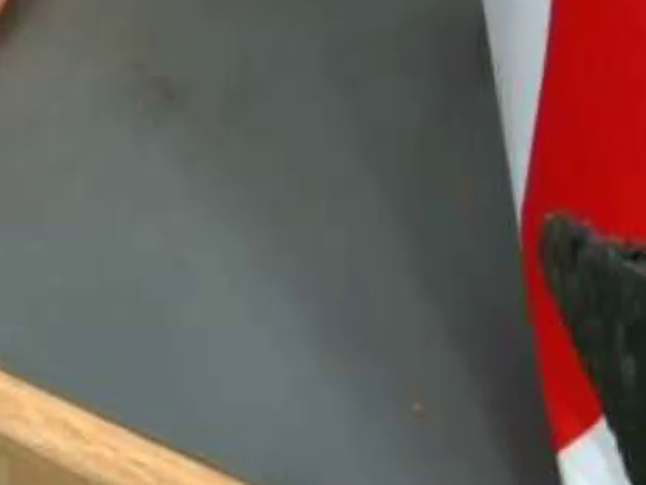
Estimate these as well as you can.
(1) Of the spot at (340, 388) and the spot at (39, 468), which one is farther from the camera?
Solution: the spot at (340, 388)
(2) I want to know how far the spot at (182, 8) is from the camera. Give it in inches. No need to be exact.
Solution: 13 inches
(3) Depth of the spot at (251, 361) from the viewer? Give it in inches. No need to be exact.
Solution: 9 inches
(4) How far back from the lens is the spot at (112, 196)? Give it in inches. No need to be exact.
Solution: 10 inches
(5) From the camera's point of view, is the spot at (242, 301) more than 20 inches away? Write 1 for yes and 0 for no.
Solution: 0
